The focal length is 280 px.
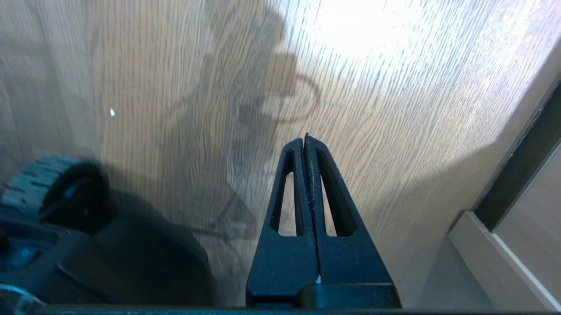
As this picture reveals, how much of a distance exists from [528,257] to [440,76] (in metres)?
0.258

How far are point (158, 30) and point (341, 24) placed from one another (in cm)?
24.3

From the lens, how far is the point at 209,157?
455 mm

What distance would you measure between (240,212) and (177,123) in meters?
0.188

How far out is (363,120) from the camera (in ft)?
1.356

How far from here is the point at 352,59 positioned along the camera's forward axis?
378 millimetres

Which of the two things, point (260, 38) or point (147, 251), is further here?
point (147, 251)

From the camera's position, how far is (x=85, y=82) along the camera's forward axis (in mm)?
412

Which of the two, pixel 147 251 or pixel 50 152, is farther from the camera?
pixel 50 152

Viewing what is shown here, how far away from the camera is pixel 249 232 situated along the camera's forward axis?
1.700 feet

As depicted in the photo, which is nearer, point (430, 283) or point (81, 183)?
point (81, 183)

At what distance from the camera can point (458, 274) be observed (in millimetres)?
537

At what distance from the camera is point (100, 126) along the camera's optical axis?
44.2cm

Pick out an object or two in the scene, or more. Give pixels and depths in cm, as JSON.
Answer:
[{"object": "pale skirting board", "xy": [495, 263], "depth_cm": 37.7}]

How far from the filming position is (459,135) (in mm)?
415

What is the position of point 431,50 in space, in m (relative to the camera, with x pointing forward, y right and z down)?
(0.367, 0.201, -0.139)

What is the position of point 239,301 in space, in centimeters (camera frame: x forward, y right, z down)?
(60.8, -8.9, 31.9)

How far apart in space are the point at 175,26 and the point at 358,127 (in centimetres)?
29.0
